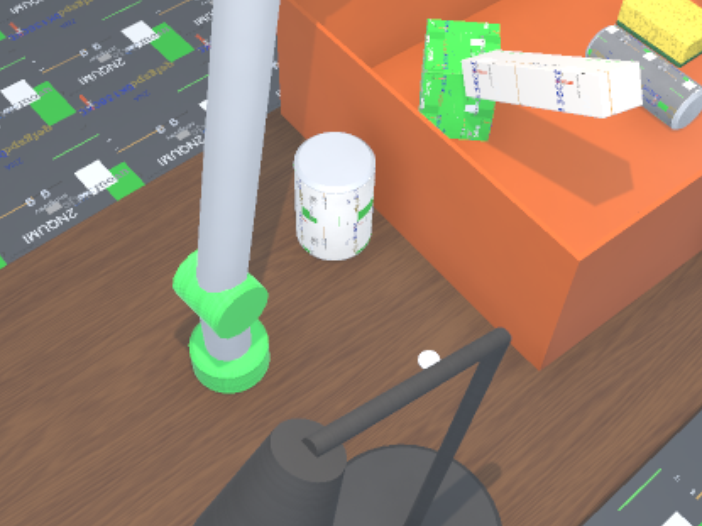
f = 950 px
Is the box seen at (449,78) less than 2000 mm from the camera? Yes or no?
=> Yes.
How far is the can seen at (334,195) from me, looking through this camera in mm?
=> Approximately 834 mm.
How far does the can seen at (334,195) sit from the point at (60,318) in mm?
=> Approximately 280 mm.
